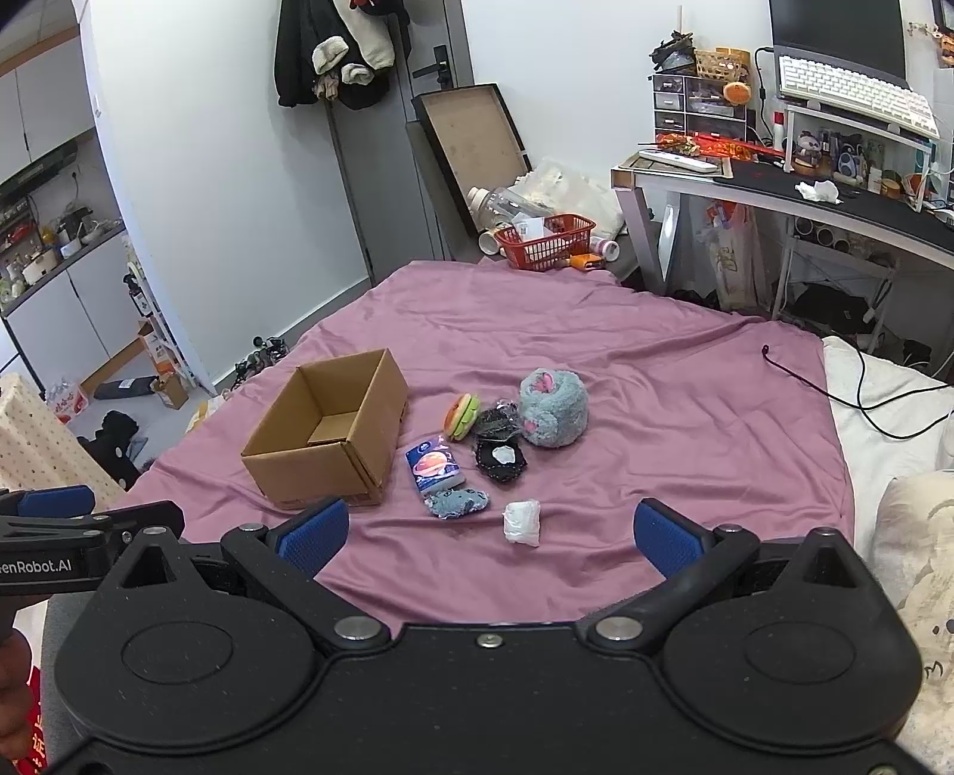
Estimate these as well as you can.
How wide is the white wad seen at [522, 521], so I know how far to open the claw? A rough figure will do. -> 4 cm
